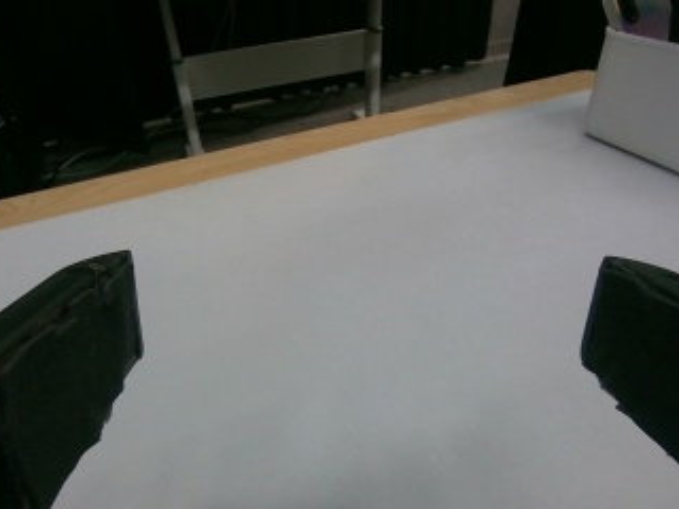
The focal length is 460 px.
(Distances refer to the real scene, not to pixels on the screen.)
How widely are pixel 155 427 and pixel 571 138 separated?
1.431 feet

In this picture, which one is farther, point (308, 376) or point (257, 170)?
point (257, 170)

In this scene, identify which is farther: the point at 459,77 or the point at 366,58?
the point at 459,77

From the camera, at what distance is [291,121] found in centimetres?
205.6

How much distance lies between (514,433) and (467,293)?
93 mm

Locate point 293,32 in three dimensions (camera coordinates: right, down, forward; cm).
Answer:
(-18.9, -91.5, 188.9)

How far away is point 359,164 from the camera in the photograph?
0.42m

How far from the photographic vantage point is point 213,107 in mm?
2102

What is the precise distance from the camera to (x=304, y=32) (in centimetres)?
191.2

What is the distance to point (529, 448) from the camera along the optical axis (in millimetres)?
206

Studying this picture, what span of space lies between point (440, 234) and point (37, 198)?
364 millimetres

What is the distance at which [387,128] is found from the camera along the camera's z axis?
0.53m

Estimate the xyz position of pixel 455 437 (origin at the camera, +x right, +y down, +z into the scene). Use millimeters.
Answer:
(52, 83, 211)

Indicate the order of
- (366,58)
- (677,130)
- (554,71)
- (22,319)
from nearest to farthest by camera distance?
(22,319) → (677,130) → (554,71) → (366,58)

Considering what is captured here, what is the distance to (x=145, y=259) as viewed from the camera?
1.026ft

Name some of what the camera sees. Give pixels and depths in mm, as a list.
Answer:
- white tray (675, 117): 377 mm

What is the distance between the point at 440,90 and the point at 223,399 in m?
2.38

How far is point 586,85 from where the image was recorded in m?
0.62
